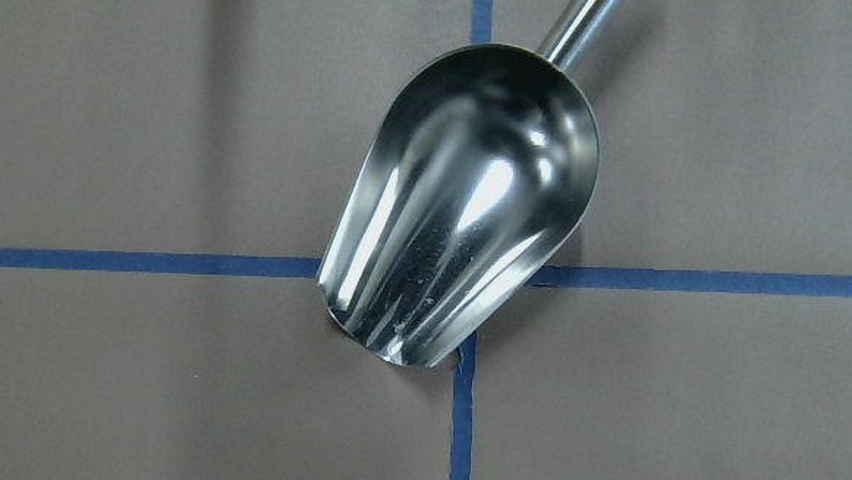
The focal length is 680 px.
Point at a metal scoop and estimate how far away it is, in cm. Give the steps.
Location: (462, 195)
Endpoints: (391, 363), (541, 43)
Span in the image = sqrt((541 - 391)**2 + (363 - 43)**2) = 353 px
Real span ~ 15.8 cm
Distance = focal length * real span / span in the image = 680 * 15.8 / 353 = 30.4 cm
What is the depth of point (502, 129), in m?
0.306
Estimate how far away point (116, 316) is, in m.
0.345
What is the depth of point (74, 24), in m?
0.355
